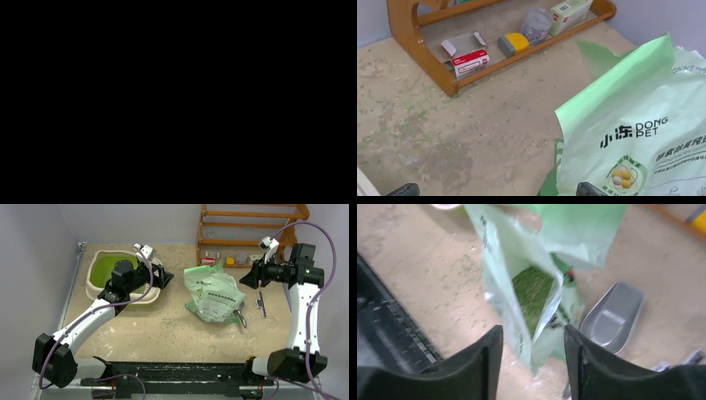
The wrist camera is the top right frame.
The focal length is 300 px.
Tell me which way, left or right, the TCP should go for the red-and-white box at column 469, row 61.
left
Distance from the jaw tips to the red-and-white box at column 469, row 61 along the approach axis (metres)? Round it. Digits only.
0.36
